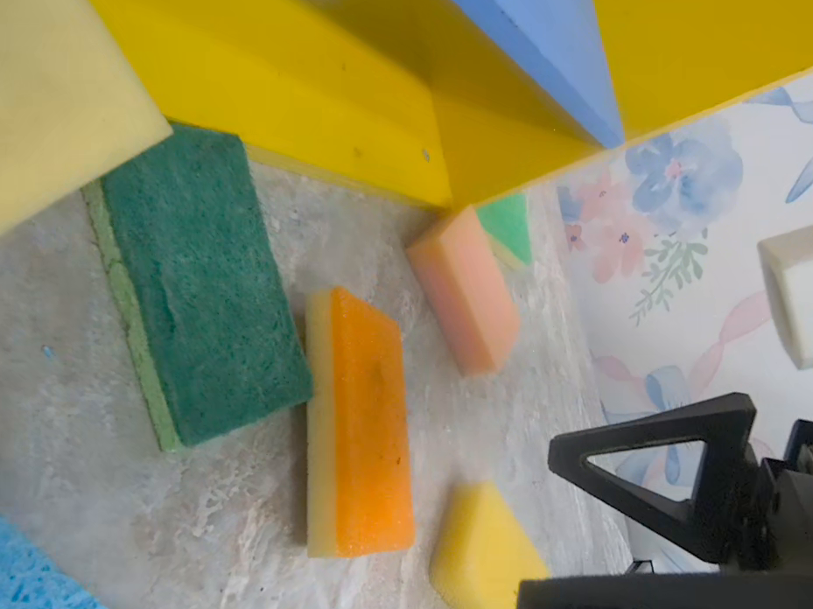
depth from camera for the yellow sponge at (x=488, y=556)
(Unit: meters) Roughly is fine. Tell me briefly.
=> Approximately 0.36 m.
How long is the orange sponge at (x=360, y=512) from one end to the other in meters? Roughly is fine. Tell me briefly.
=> Somewhere around 0.11 m.
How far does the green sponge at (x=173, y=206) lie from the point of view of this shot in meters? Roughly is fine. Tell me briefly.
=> Its depth is about 0.23 m.
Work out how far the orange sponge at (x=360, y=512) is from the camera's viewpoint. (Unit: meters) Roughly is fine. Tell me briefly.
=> It's 0.26 m away.
